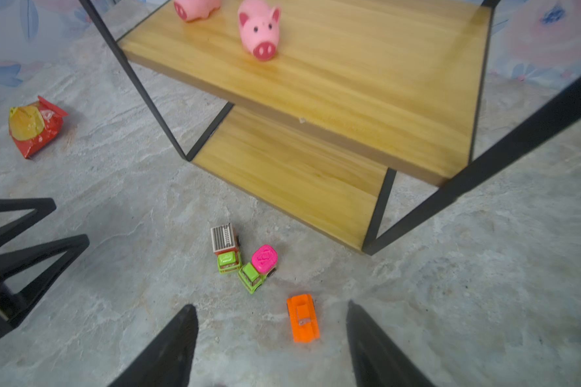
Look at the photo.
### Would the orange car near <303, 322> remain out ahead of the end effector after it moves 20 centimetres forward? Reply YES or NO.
NO

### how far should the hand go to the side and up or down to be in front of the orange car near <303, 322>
right by 3.5 centimetres / down by 13.1 centimetres

